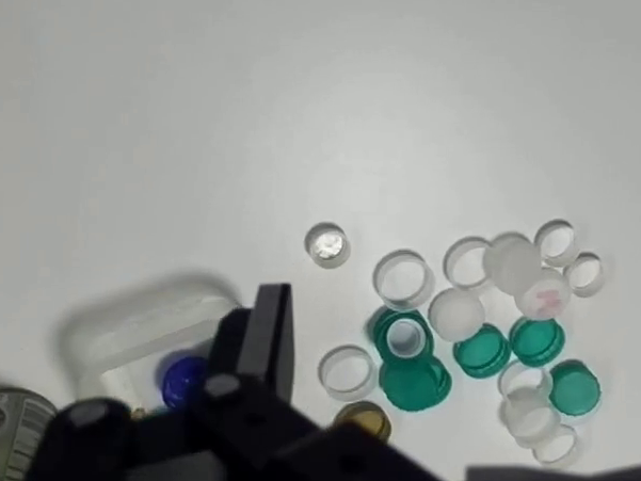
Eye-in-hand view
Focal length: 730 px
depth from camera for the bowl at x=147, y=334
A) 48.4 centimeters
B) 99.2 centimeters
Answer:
A)
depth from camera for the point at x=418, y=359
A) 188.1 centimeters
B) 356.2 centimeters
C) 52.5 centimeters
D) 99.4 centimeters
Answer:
C)
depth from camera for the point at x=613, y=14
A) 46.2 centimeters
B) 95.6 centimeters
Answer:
A)
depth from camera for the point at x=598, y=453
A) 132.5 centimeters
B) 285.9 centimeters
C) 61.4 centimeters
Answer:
C)
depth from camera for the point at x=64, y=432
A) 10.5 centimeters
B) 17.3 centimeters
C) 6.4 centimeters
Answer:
A)
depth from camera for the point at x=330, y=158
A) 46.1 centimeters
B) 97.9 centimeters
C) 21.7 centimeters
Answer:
A)
